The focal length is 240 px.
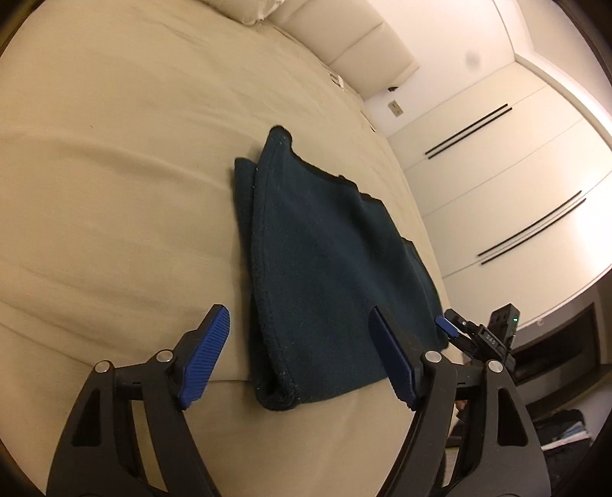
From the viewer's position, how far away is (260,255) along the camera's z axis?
20.4cm

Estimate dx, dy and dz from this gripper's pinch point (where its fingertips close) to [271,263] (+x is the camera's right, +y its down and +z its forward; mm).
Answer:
(-25, -24, 79)

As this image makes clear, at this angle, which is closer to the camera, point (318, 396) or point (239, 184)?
point (318, 396)

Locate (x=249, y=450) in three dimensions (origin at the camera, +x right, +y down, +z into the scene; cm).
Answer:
(-3.7, 14.7, 12.7)

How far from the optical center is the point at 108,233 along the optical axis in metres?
0.13

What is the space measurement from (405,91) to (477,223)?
1245mm

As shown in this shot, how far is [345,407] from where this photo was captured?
21.2 centimetres

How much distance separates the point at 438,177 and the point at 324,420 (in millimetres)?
1979

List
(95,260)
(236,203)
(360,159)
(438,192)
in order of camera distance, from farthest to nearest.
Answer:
(438,192)
(360,159)
(236,203)
(95,260)

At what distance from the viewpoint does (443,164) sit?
1620 millimetres

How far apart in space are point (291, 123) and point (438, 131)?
1.95m

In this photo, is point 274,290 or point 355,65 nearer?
point 274,290

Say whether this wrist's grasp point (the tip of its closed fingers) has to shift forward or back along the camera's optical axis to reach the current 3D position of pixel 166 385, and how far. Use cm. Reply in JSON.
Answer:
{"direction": "back", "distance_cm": 7.4}

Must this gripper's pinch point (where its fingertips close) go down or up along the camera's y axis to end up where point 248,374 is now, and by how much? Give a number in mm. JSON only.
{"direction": "down", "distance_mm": 61}

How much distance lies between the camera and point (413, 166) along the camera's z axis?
1817mm

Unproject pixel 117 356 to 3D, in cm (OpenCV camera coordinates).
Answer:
(-11.3, 6.6, 10.4)

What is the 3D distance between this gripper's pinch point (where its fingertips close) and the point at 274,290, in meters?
0.07

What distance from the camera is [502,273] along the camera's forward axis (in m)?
1.16

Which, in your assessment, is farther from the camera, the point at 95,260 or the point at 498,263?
the point at 498,263

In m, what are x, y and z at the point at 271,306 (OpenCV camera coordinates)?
(-0.023, 0.045, 0.188)

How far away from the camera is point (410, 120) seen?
1843 mm

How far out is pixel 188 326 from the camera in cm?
15.1

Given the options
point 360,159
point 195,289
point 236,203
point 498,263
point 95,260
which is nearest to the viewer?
point 95,260

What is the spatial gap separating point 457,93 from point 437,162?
0.85 metres

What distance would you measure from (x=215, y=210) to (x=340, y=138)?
544mm

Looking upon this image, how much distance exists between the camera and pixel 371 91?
1469mm

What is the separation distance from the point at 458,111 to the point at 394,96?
640 millimetres
